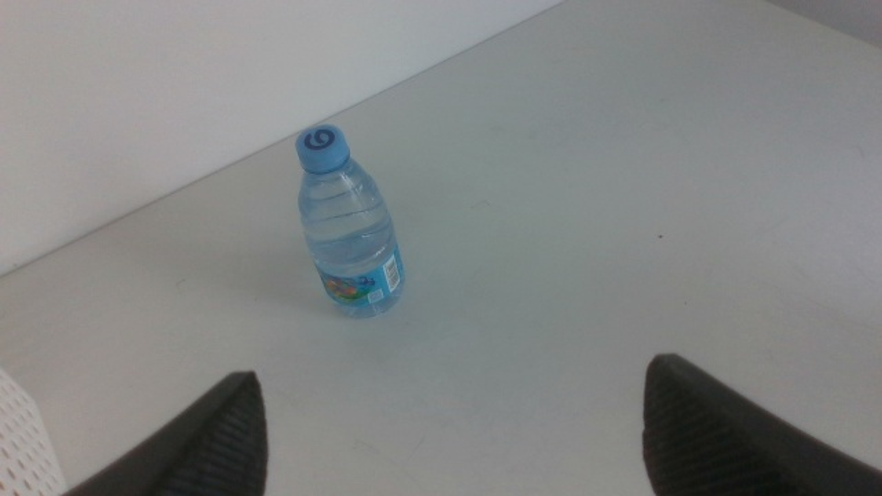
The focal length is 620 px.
### Is the bottle at a distance of less than 17 cm from the tips of the gripper fingers? (Y/N)
N

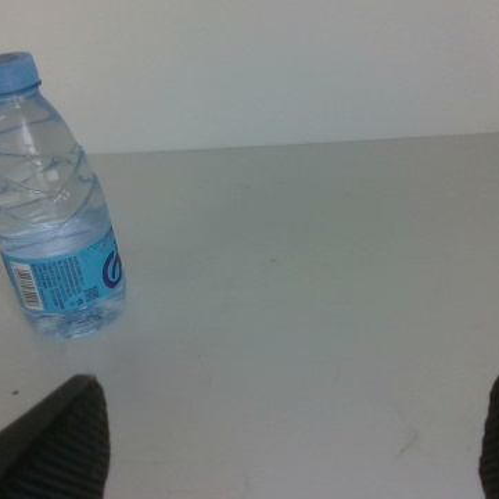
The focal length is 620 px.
### Is the bottle at a distance of less than 50 cm from the tips of the gripper fingers? (Y/N)
Y

